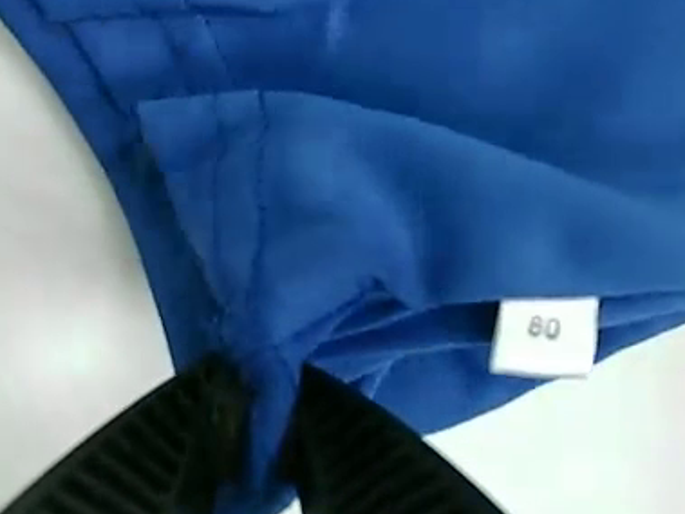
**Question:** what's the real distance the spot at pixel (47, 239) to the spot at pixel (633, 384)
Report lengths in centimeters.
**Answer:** about 12.3 centimeters

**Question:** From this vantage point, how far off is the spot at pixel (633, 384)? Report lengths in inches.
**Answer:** about 6.8 inches

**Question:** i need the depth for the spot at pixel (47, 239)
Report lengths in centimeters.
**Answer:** about 15.7 centimeters

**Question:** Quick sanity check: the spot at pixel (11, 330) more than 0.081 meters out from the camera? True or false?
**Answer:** true

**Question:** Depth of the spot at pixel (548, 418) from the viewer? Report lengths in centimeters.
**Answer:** about 17.6 centimeters

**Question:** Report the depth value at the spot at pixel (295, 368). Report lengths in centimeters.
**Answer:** about 12.8 centimeters

